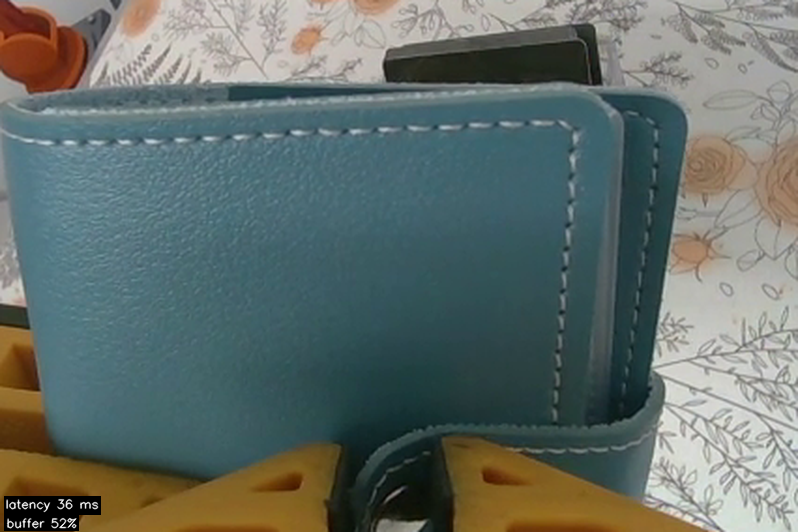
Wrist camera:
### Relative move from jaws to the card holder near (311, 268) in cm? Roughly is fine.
It's 1 centimetre left, 3 centimetres up and 0 centimetres forward.

